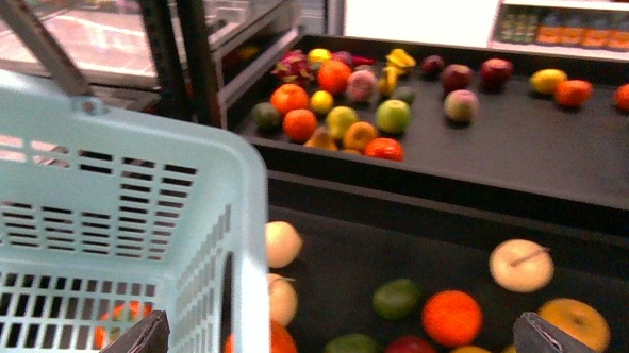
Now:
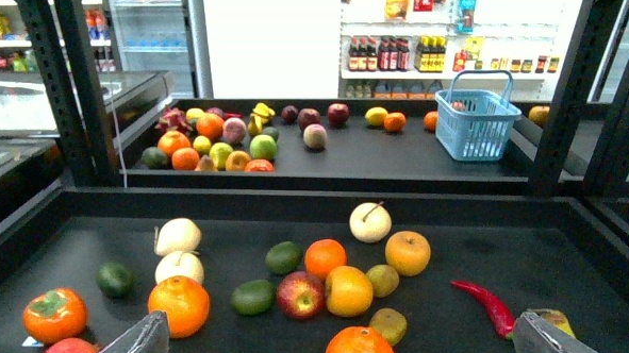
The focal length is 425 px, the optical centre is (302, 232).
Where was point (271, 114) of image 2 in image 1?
[410, 64]
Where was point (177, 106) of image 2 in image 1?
[300, 46]
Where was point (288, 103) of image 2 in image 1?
[434, 52]
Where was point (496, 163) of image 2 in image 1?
out of view
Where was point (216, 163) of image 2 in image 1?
[334, 133]
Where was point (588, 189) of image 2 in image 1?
out of view
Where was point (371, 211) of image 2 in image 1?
[527, 257]
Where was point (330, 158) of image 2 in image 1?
[476, 140]
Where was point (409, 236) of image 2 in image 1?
[576, 310]
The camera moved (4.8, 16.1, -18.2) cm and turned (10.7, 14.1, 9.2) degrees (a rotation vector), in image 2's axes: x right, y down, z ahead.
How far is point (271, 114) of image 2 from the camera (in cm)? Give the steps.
Same point in image 1: (410, 64)
Lens distortion: small
Corrected for the turn = (410, 64) rotated by (-10.7, -14.1, -9.2) degrees = (281, 148)
Parallax in y = 148 - 114 = 34 px
Pixels from centre = 148 - 232 = -84 px
Depth = (focal length × move down - pixels from centre × move ahead) / parallax = (425 × 16.1 - (-84) × (-18.2)) / 34 = (6842.5 - 1528.8) / 34 = 5313.7 / 34 = 156.3 cm
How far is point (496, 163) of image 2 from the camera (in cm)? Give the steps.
Same point in image 1: out of view, so can't triangulate
Depth ≈ 130.4 cm
